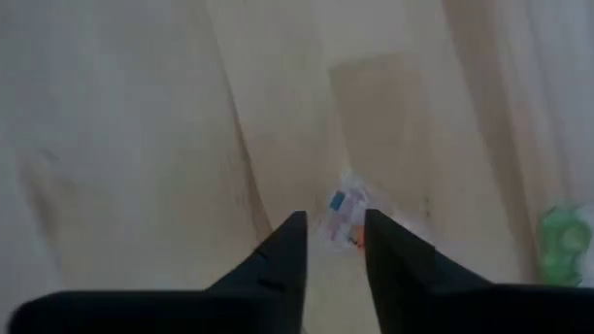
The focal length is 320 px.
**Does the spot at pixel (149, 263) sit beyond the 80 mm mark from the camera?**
Yep.

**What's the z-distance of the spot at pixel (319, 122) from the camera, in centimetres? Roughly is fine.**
15 cm.

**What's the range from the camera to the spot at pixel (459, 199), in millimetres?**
163 mm.

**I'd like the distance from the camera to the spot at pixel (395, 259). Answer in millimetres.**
71 mm.

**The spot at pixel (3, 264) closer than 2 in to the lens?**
Nope.

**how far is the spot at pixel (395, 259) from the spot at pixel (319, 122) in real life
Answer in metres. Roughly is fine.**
0.09 m.

